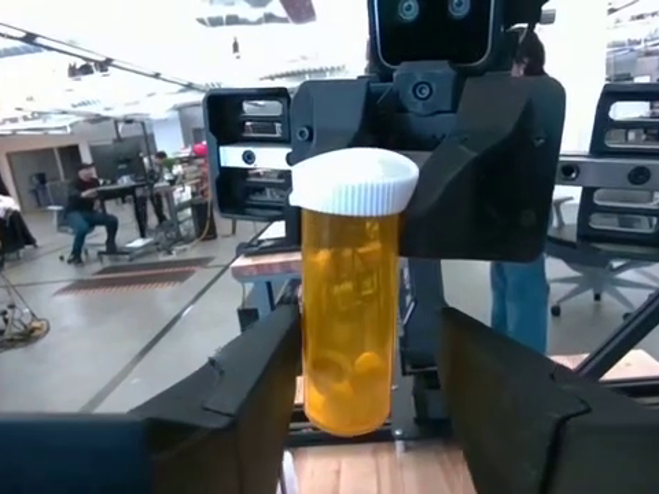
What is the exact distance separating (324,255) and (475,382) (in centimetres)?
4.4

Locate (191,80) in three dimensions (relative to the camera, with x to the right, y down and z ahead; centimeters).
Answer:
(-155.8, -188.5, 503.3)

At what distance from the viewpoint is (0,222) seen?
457.6cm

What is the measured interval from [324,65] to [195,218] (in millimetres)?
2448

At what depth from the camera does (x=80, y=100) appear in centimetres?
508.1

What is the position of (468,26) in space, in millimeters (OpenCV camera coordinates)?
(55, -87, 174)

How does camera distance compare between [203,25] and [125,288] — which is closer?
[125,288]

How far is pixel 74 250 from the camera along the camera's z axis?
5.17 meters

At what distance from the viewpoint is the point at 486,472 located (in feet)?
0.27

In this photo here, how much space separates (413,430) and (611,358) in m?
0.26

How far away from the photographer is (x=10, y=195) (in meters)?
4.84

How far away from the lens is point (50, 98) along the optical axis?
496.6 cm

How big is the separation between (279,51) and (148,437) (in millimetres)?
5330

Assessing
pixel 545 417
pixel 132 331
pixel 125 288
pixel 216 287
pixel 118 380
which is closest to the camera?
pixel 545 417

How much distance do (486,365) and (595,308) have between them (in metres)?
3.08

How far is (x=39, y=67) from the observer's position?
15.976 ft

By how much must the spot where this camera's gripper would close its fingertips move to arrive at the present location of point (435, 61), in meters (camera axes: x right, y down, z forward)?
(0.032, -0.095, 0.070)

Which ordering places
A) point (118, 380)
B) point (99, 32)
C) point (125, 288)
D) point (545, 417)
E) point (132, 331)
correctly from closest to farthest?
point (545, 417) < point (118, 380) < point (132, 331) < point (125, 288) < point (99, 32)

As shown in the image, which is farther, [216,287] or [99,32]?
[99,32]

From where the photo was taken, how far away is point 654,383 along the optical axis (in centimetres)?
58.6

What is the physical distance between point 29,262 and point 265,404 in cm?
621.3

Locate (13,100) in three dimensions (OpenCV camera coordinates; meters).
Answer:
(-3.465, -1.602, 4.866)

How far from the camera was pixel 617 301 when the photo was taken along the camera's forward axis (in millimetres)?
2755

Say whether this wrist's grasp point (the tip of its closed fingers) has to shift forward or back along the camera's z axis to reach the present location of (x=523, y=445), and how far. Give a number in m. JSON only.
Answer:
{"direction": "back", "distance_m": 0.040}

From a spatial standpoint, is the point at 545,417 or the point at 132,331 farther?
the point at 132,331

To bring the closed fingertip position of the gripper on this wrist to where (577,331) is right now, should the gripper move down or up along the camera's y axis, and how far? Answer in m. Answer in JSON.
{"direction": "down", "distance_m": 0.453}

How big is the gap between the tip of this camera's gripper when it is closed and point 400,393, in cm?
56.8
